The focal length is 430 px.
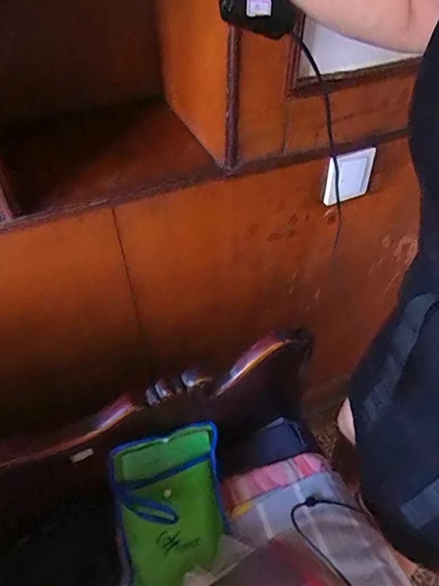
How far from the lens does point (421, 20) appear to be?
0.397 metres

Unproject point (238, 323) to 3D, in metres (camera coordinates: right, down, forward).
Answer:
(0.039, 0.064, 0.875)

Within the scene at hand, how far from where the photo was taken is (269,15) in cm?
39.2

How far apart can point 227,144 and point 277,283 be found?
1.126 feet

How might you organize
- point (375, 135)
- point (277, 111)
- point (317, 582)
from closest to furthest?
point (317, 582) < point (277, 111) < point (375, 135)

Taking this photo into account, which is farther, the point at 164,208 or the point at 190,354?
the point at 190,354

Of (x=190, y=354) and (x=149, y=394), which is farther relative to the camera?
(x=190, y=354)

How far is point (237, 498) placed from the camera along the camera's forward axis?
0.701 meters

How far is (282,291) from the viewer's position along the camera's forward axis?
0.878 m

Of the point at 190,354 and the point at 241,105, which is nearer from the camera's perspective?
the point at 241,105

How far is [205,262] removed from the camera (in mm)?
732

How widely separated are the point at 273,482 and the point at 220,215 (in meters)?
0.460

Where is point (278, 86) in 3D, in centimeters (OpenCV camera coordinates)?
(7.8, -27.4, 56.4)

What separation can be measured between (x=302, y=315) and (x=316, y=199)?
0.295m

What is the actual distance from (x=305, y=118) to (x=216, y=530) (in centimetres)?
62.1

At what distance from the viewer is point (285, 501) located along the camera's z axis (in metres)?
0.709

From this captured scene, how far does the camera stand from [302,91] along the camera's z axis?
588 millimetres

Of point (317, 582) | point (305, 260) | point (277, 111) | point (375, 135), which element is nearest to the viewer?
point (317, 582)

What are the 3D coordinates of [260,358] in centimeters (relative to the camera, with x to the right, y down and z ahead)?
(6.1, 9.8, 63.9)

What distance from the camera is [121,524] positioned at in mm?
669

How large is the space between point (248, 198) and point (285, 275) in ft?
0.744

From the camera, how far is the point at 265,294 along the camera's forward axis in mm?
858

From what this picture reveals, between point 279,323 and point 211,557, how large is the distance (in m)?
0.463
